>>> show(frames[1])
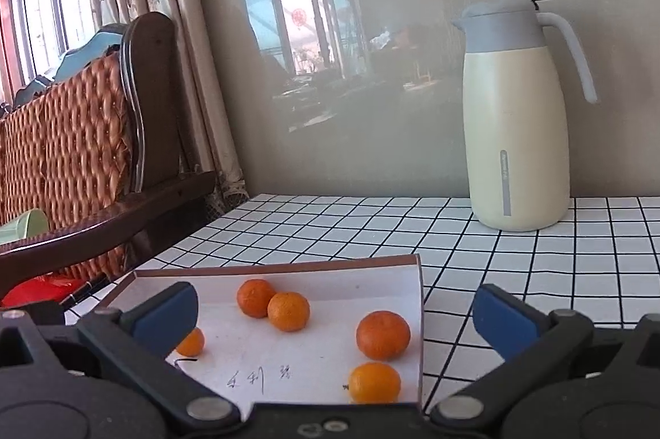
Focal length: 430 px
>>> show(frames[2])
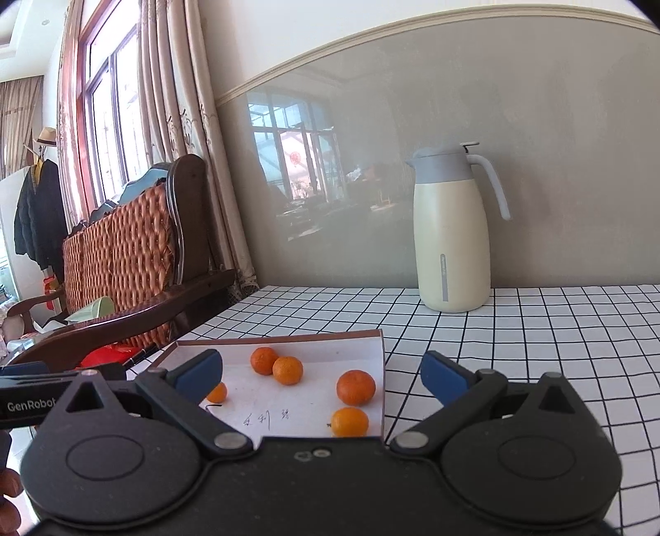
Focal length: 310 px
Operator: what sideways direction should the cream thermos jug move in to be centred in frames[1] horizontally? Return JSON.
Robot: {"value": "left"}
